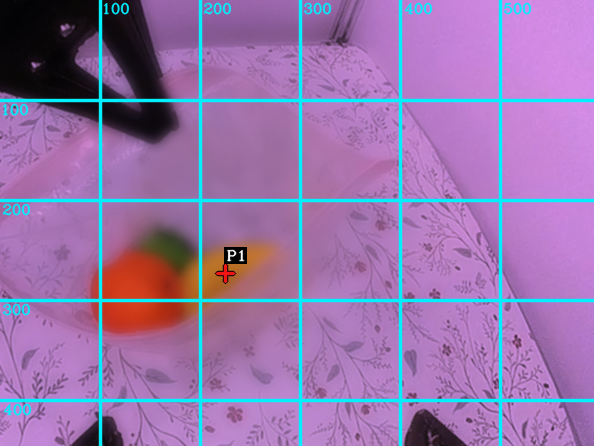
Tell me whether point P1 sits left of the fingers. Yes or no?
Yes.

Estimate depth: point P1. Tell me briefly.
Around 37.5 cm.

